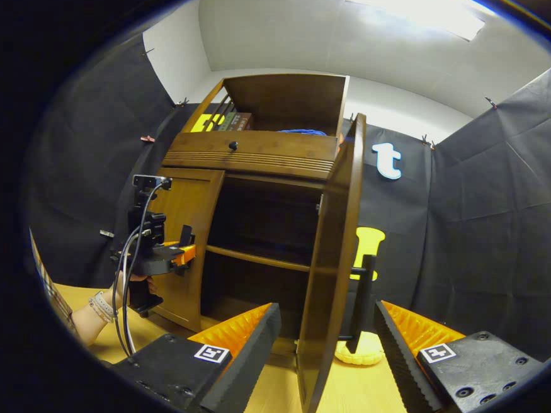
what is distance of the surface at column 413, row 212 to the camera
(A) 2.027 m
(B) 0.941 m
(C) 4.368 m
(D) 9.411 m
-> B
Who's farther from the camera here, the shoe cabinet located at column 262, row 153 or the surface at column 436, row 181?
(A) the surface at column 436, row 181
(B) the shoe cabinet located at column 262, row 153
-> A
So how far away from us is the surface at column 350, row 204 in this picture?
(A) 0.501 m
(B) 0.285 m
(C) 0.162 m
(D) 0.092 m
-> C
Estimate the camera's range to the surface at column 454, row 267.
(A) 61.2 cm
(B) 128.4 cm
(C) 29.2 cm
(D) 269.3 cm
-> A
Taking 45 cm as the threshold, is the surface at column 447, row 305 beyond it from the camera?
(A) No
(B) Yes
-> B
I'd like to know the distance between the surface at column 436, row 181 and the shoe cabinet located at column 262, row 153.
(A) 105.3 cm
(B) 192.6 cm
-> A
